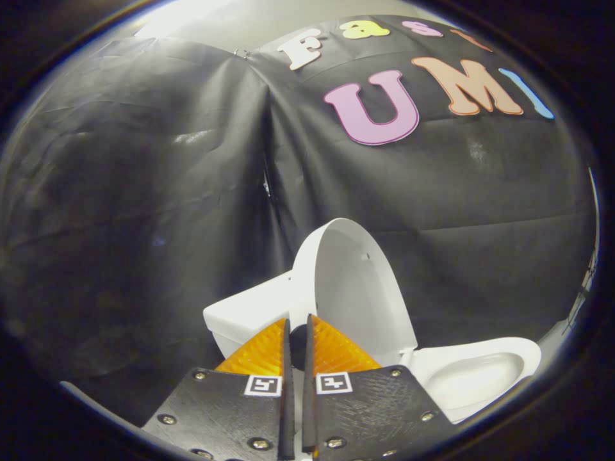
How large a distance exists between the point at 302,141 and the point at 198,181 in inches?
18.42

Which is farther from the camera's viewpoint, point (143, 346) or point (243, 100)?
point (243, 100)

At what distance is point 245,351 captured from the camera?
0.090 metres

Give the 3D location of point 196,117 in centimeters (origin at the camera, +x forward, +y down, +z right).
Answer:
(55.6, -45.8, -37.7)

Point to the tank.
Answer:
[246, 314]

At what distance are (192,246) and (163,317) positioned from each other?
238 mm

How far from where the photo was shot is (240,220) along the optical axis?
2.019ft

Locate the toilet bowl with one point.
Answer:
(473, 374)

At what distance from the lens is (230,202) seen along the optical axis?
59.9 centimetres

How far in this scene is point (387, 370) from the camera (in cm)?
6.6

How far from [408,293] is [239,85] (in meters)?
1.193

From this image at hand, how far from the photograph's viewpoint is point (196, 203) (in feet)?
1.735

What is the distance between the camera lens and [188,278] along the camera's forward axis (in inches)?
18.82

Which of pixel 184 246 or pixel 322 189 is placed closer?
pixel 184 246

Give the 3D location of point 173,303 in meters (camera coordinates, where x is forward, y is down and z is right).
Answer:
(0.437, 0.215, -0.350)

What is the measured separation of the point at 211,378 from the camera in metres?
0.058

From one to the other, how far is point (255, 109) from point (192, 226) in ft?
1.984

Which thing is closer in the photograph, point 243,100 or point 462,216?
point 462,216

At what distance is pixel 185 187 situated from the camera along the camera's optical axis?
20.20 inches
